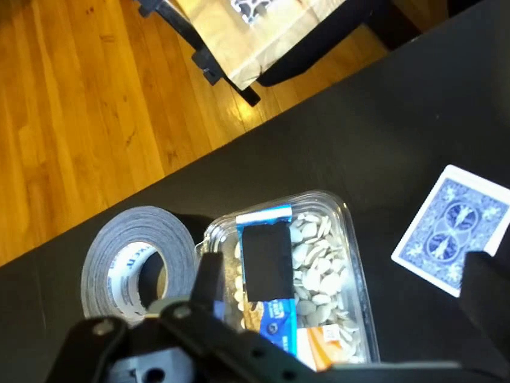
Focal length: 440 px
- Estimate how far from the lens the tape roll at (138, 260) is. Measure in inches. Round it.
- about 20 inches
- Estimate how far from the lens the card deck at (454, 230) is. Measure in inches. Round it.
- about 15 inches
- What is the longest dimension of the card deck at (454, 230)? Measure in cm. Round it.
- about 10 centimeters
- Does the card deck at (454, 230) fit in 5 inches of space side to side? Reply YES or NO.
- YES
